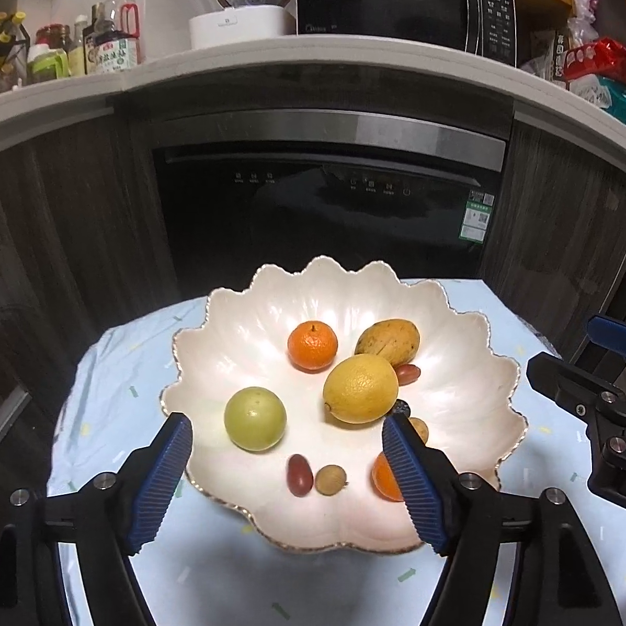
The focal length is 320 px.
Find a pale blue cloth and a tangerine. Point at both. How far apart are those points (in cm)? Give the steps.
Pale blue cloth: at (238, 579), depth ≈ 17.0 cm
Tangerine: at (313, 345), depth ≈ 28.7 cm
Difference in the image plane ≈ 16.7 cm
Depth difference = 28.7 - 17.0 = 11.7 cm
Total distance = sqrt(difference in the image plane^2 + depth difference^2) = sqrt(16.7^2 + 11.7^2) = 20.4 cm
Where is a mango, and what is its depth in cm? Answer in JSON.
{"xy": [388, 341], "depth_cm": 28.7}
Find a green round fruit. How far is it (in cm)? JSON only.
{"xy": [255, 419], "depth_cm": 22.0}
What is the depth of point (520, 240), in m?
0.410
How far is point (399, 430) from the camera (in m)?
0.101
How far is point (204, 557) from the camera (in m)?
0.180
